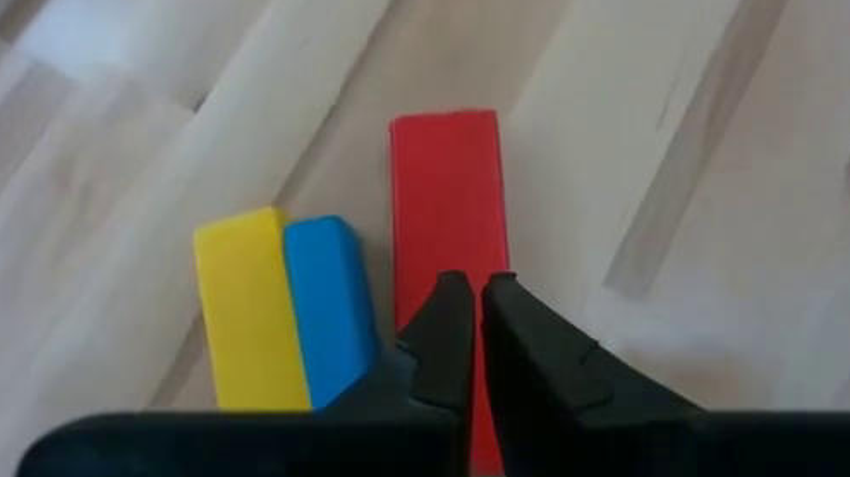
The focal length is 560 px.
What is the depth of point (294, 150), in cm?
16.8
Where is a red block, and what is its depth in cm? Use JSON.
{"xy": [447, 162], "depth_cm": 14.7}
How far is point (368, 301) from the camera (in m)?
0.143
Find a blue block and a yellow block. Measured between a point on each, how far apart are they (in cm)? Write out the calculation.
Blue block: pixel (328, 285), depth ≈ 13.3 cm
Yellow block: pixel (237, 244), depth ≈ 14.4 cm
Gap in the image plane ≈ 2.7 cm
Depth gap = 14.4 - 13.3 = 1.1 cm
Distance = √(gap in the image plane² + depth gap²) = √(2.7² + 1.1²) = 2.9 cm
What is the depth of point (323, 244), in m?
0.136
